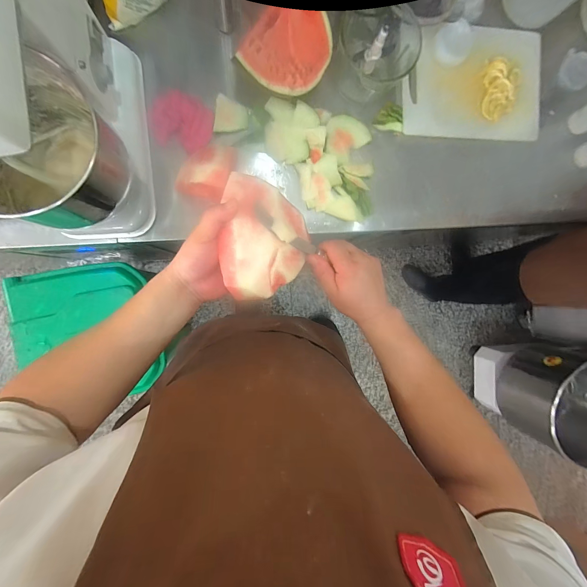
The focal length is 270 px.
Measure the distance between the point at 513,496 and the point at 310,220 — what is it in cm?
59.3

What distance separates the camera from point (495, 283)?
1.355 metres

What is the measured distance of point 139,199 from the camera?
0.585 m

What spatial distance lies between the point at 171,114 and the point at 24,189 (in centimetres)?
32.4

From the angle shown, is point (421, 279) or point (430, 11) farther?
point (421, 279)

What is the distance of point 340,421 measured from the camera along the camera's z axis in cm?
26.1

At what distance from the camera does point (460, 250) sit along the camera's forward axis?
1582 mm

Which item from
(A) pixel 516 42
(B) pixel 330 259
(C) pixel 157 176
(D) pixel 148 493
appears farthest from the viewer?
(A) pixel 516 42

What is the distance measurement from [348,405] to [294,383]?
2.42 inches

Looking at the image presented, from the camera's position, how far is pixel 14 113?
12.02 inches

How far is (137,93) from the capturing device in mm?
607

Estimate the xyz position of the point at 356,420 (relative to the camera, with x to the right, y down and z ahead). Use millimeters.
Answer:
(63, 126, 273)

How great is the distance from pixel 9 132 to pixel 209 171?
26.4cm

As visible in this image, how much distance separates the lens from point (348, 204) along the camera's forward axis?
0.685 metres

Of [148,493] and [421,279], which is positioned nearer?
[148,493]

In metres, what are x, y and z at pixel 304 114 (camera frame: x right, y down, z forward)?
(0.025, -0.417, 0.637)

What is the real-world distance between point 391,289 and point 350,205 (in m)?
1.050

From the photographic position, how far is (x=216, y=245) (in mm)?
350

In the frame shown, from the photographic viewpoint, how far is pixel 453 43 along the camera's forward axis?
2.265 feet

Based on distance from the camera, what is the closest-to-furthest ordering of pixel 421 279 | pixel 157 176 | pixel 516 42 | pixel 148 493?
1. pixel 148 493
2. pixel 157 176
3. pixel 516 42
4. pixel 421 279

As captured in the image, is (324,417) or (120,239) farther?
(120,239)

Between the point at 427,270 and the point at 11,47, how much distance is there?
5.734 feet

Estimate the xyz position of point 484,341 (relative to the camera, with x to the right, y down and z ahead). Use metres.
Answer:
(1.176, 0.296, 1.688)
